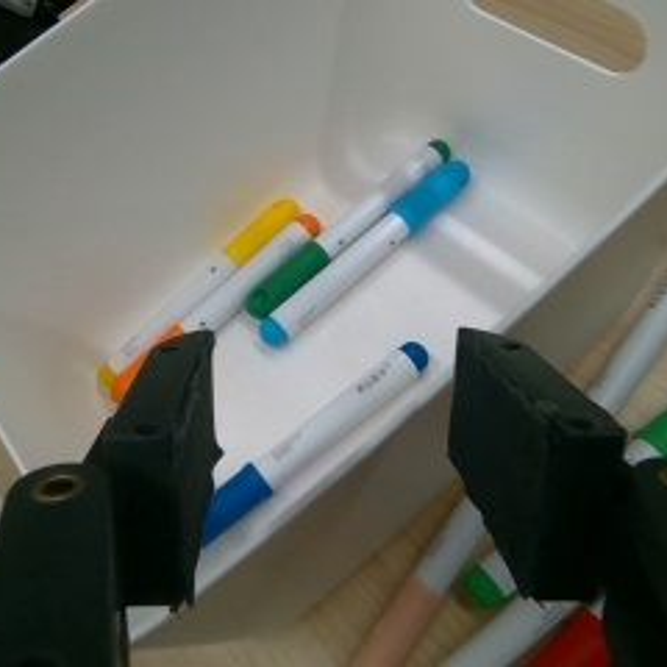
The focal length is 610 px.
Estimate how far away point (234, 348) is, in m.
0.30
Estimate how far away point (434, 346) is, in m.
0.28
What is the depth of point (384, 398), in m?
0.26
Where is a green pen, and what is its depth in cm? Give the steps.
Position in the image: (326, 245)
Edges: (248, 312), (447, 142)
Span in the image = sqrt((447 - 248)^2 + (312 - 142)^2) = 262 px
Actual span ≈ 13.2 cm
Depth = focal length * actual span / span in the image = 610 * 13.2 / 262 = 30.7 cm
